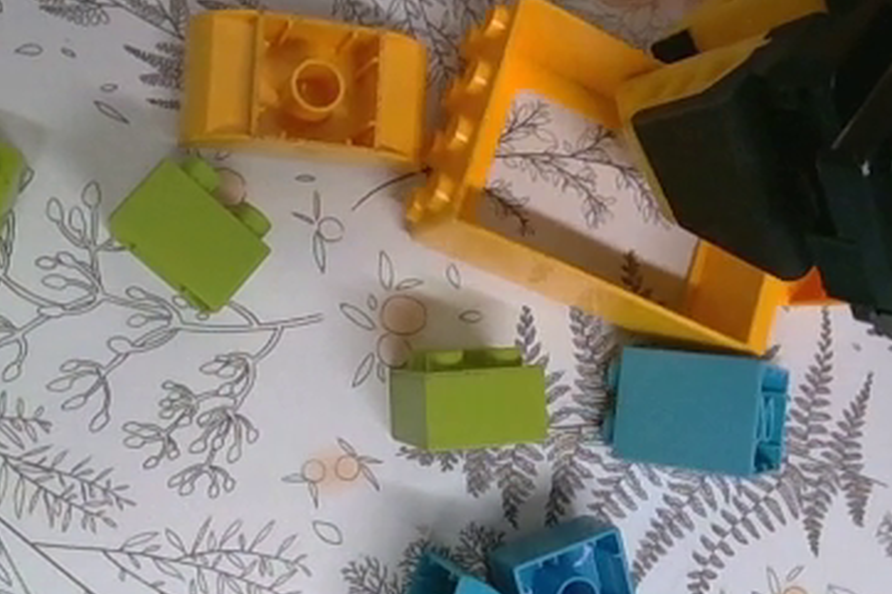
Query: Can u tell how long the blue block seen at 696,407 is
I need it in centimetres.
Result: Roughly 4.8 cm at its longest.
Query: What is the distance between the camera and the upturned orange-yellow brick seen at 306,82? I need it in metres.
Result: Looks like 0.237 m.
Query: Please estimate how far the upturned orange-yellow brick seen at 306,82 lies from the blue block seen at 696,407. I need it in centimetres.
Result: My estimate is 13.4 cm.
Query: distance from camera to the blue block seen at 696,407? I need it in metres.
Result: Depth: 0.261 m.
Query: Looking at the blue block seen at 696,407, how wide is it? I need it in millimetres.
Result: 32 mm, roughly.
